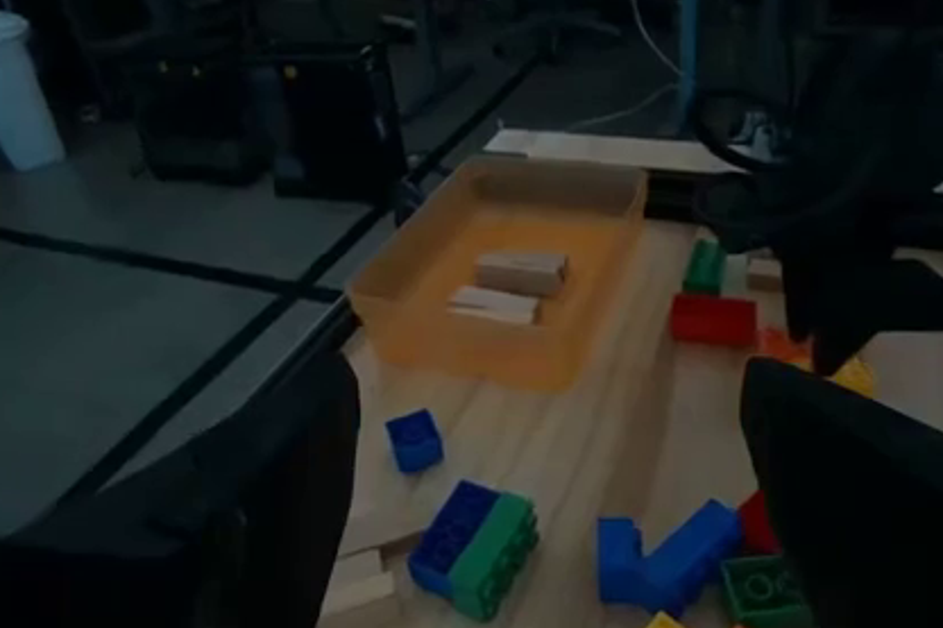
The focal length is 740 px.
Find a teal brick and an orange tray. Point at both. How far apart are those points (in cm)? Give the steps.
Teal brick: pixel (495, 556), depth ≈ 39.5 cm
Orange tray: pixel (515, 205), depth ≈ 76.4 cm
Gap across the image ≈ 22.2 cm
Depth gap = 76.4 - 39.5 = 36.9 cm
Distance = √(gap across the image² + depth gap²) = √(22.2² + 36.9²) = 43.1 cm
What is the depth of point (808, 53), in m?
0.38
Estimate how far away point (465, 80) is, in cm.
356.2
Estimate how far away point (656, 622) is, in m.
0.37
